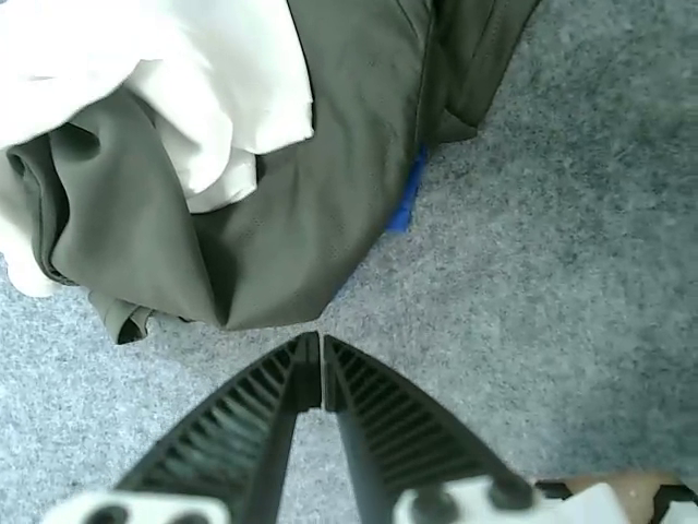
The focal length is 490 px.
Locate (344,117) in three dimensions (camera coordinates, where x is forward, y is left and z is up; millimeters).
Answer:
(196, 1, 58)

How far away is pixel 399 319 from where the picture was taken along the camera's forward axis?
0.253 metres

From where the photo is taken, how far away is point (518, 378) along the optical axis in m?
0.240

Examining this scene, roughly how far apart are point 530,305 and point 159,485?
19.7 cm

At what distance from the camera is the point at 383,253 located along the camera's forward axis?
0.253 metres

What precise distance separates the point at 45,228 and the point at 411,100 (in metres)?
0.155

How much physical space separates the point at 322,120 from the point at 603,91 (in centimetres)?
12.9

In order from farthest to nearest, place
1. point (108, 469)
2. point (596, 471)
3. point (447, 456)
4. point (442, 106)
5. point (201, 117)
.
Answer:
point (108, 469), point (596, 471), point (442, 106), point (201, 117), point (447, 456)

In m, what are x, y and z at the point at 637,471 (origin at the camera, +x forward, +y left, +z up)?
(0.230, -0.135, -0.097)

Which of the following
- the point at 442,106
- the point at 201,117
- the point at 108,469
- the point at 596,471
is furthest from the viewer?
the point at 108,469

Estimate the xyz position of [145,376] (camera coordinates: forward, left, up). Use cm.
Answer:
(29.7, 12.1, -6.8)

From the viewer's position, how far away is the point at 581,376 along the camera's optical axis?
23.3cm

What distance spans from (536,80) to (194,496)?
22.3cm

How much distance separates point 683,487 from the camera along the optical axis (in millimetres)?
228

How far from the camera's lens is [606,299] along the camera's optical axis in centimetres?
22.9

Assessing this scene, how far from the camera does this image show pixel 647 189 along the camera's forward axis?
0.723 feet

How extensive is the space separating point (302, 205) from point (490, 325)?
113mm

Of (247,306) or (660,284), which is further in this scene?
(660,284)

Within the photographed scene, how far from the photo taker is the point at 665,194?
0.219 meters

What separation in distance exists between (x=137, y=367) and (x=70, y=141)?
0.501ft

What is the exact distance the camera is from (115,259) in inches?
7.73

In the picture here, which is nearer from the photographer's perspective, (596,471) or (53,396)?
(596,471)

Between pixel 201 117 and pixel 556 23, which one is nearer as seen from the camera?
pixel 201 117
